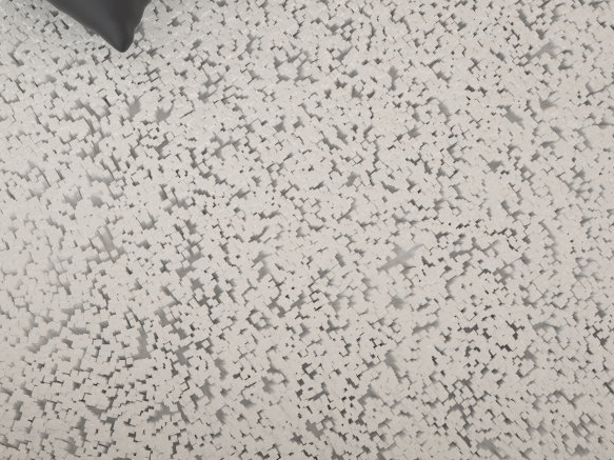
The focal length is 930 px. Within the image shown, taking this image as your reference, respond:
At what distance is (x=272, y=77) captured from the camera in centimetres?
140

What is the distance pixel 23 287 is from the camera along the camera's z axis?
1.35 m

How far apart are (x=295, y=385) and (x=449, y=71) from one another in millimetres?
533

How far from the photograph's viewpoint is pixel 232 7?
1.40m

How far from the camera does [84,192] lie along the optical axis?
4.49 ft

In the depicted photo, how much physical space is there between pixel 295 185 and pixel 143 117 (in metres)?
0.25

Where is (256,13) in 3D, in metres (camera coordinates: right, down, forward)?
(-0.08, -0.34, 1.41)

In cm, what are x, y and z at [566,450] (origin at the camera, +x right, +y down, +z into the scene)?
(38, 32, 142)

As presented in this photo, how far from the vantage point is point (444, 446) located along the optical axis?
4.57 ft

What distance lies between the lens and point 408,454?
1.38 m

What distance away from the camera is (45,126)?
4.51 feet

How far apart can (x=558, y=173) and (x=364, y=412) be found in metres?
0.47

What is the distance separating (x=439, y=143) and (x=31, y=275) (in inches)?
25.3

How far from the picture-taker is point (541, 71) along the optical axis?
4.75 ft

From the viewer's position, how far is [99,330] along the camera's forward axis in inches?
53.3

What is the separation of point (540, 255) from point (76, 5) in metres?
0.78

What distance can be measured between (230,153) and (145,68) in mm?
185

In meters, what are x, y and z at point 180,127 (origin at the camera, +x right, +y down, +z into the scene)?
(-0.19, -0.15, 1.38)
